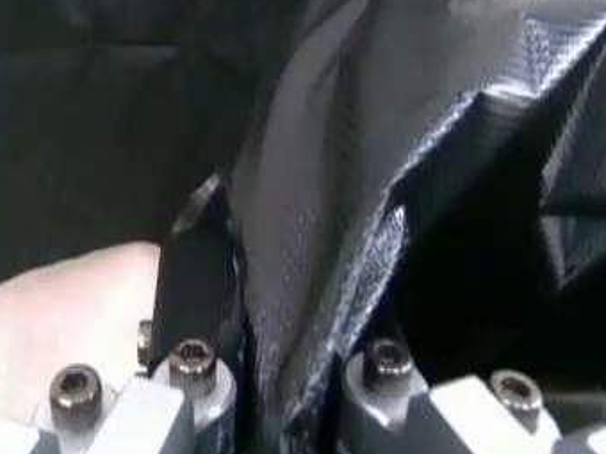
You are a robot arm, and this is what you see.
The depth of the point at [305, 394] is 9.4 cm.
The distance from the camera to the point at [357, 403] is 9.4 cm.
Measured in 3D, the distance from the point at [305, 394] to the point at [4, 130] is 22.7 cm.
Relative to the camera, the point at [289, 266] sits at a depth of 10.2 cm.
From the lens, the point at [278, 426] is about 9.4 cm away.
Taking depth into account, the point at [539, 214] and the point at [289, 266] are 5.7 cm apart.
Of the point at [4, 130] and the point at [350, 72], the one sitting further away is the point at [4, 130].
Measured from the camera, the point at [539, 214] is 12.8 cm away.
